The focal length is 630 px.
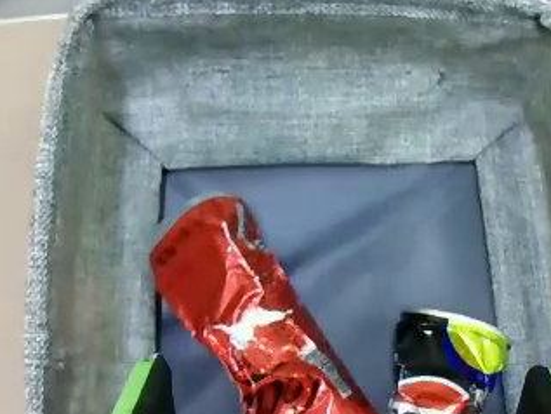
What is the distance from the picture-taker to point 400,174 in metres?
0.33

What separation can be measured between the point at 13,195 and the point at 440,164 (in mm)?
237

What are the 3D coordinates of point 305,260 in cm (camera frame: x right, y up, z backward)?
(1.5, -2.6, -31.1)

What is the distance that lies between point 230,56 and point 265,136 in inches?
2.12

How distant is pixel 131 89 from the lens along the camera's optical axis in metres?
0.28

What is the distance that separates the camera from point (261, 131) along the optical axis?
308 millimetres

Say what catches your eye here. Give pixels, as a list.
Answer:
- crushed red can (265, 347)

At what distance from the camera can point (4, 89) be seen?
0.36m

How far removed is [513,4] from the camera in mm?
240

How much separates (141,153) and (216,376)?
0.11 meters

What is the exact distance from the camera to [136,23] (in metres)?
0.25

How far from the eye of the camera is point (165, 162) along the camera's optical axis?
32.1 centimetres

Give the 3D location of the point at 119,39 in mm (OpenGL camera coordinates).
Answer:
(-66, 71, -254)

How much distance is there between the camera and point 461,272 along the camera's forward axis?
309 millimetres
